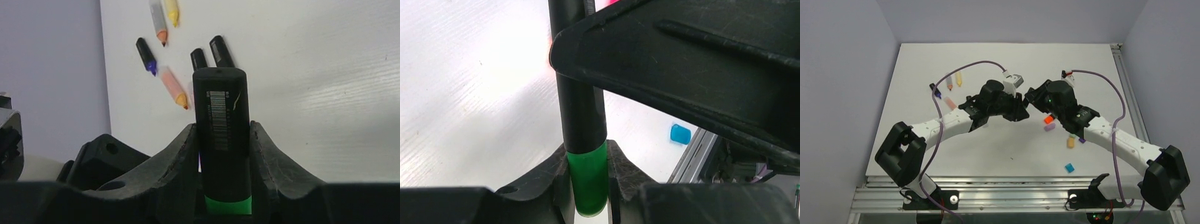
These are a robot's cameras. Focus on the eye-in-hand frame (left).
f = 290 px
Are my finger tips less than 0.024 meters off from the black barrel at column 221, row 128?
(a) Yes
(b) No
(a)
